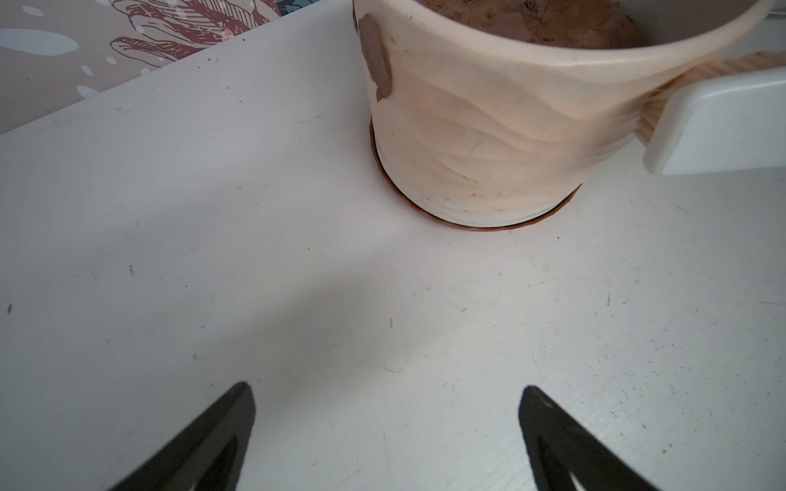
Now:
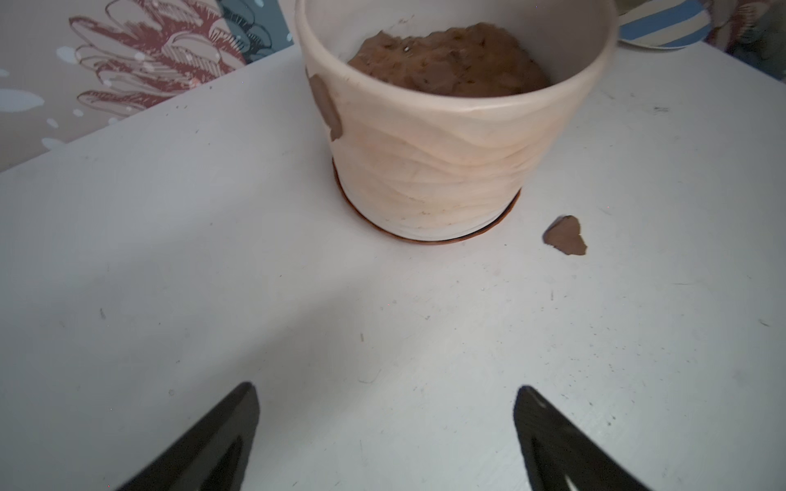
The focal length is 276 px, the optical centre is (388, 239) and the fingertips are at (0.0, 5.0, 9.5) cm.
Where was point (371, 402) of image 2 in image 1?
[396, 392]
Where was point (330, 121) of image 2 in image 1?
[379, 75]
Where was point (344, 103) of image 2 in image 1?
[400, 52]
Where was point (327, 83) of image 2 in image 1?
[382, 24]
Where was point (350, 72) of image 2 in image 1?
[414, 7]
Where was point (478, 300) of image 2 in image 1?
[522, 297]
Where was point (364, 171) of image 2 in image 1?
[411, 139]
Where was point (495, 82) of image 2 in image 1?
[577, 42]
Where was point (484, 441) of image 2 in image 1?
[517, 449]
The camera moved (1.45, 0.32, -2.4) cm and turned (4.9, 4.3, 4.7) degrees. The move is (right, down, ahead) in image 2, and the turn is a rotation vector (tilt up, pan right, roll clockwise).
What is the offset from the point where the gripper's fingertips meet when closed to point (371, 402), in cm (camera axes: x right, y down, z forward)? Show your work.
Match in image 1: (396, 392)
Lens distortion: small
Corrected for the turn = (396, 392) rotated by (-4.9, -4.3, -4.7) degrees = (389, 424)
Shift in y = 424 − 402 = 22 px
Pixels from centre = 424 − 239 = 185 px
Depth = (focal length × move down − pixels from centre × move ahead) / shift = (276 × 0.32 − 185 × (-2.4)) / 22 = (88.32 − (-444)) / 22 = 532.32 / 22 = 24.2 cm
Right of the camera ≈ -1.5 cm
Down from the camera ≈ 13.4 cm
From the fingertips = (right, down, depth) − fingertips = (-1.5, 13.4, 24.2) − (0.0, 5.0, 9.5) = (-1.5, 8.4, 14.7) cm
Would closing now pinch that exact spot? no
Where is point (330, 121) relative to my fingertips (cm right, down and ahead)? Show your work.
Match in image 1: (379, 75)
Lens distortion: small
Corrected for the turn = (379, 75) rotated by (-4.9, -4.3, -4.7) degrees = (347, 107)
Shift in x = 347 − 330 = 17 px
Pixels from centre = 347 − 388 = -41 px
Depth = (focal length × move right − pixels from centre × move ahead) / shift = (276 × 1.45 − (-41) × (-2.4)) / 17 = (400.2 − 98.4) / 17 = 301.8 / 17 = 17.8 cm
Right of the camera ≈ -3.7 cm
Down from the camera ≈ -7.2 cm
From the fingertips = (right, down, depth) − fingertips = (-3.7, -7.2, 17.8) − (0.0, 5.0, 9.5) = (-3.7, -12.2, 8.3) cm
Would closing now pinch that exact spot? no
